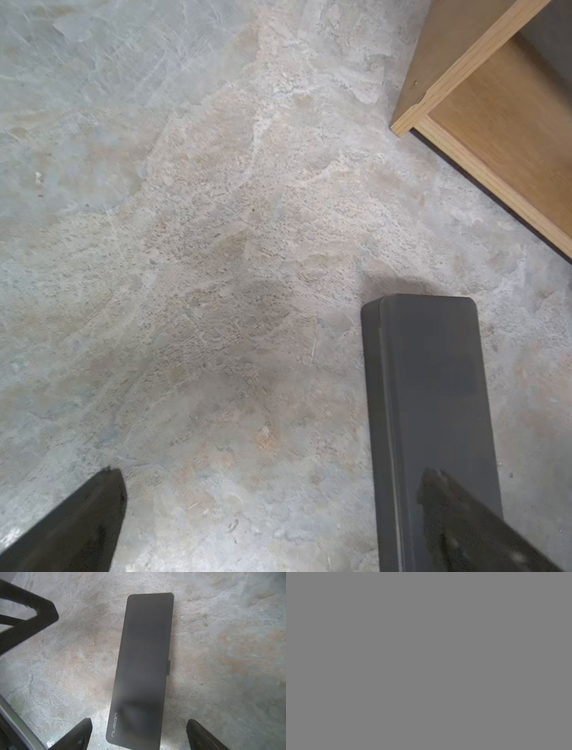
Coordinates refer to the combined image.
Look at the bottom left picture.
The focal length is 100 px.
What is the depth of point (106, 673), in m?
0.178
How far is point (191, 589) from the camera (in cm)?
16.9
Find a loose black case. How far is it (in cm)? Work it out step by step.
Location: (143, 664)
Endpoints: (117, 667), (168, 673)
Size in pixels = √((168 − 117)² + (673 − 667)²) = 51 px
True size ≈ 7.6 cm
Distance = focal length × true size / size in pixels = 100 × 7.6 / 51 = 14.9 cm
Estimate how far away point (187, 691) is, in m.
0.145
